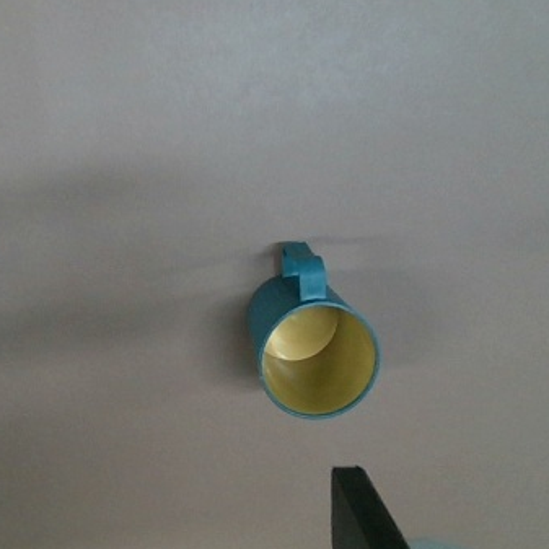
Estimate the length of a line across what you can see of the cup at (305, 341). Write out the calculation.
Physical size ≈ 11.3 cm
Opposite edges: (263, 284), (353, 407)
Size in pixels = √((353 - 263)² + (407 - 284)²) = 152 px
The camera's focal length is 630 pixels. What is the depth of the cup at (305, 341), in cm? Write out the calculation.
Depth = focal length · physical size / size in pixels = 630 · 11.3 / 152 = 46.8 cm
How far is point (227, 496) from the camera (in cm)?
54.4
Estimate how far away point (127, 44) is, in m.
0.465
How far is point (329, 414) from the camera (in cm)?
42.9
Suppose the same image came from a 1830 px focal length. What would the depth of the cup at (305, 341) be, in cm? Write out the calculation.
Depth = focal length · physical size / size in pixels = 1830 · 11.3 / 152 = 136.0 cm
